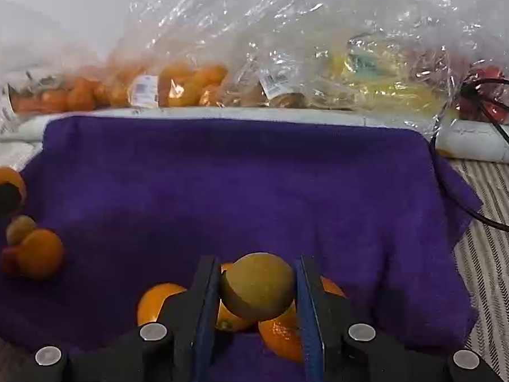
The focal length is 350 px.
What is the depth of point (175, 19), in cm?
36.1
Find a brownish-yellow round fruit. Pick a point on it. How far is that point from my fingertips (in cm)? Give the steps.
Where the fingertips would meet: at (261, 274), depth: about 12.9 cm
Brownish-yellow round fruit: at (258, 283), depth: about 10.6 cm
Ahead = object depth - fingertip depth = 10.6 - 12.9 = -2.3 cm
Right of the fingertips: about -0.1 cm
Down from the fingertips: about -0.3 cm
Straight-line distance = sqrt(ahead^2 + right^2 + down^2) = sqrt((-2.3)^2 + (-0.1)^2 + (-0.3)^2) = 2.3 cm
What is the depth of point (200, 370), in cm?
7.1
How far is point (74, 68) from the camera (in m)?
0.430
